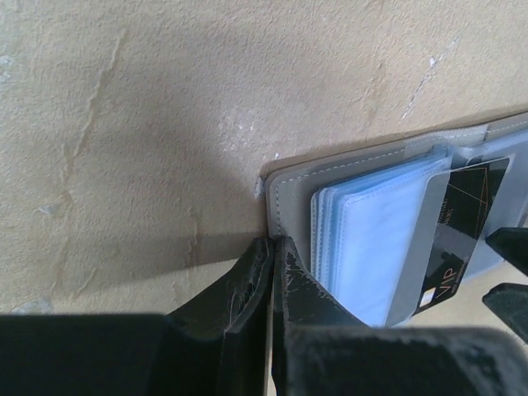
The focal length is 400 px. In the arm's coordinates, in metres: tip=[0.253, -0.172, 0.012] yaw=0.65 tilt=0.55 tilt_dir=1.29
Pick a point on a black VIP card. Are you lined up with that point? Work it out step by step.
Black VIP card: pixel (474, 181)
Going straight down, the gripper lands at: (270, 239)
Error right in the image ≈ 0.093 m
Error up in the image ≈ 0.008 m
Image right, in the arm's axes = (cos(yaw), sin(yaw)) = (cos(0.65), sin(0.65)) = (0.796, 0.605)
Image up, in the arm's axes = (-sin(yaw), cos(yaw)) = (-0.605, 0.796)
Move = error right × image right + error up × image up = 0.093 × (0.796, 0.605) + 0.008 × (-0.605, 0.796) = (0.069, 0.063) m
Target = tip + move = (0.253, -0.172) + (0.069, 0.063) = (0.322, -0.109) m
Distance to move = √(0.069² + 0.063²) = 0.093 m
Lined up (within 0.02 m)? 0.093 ≥ 0.02, so no
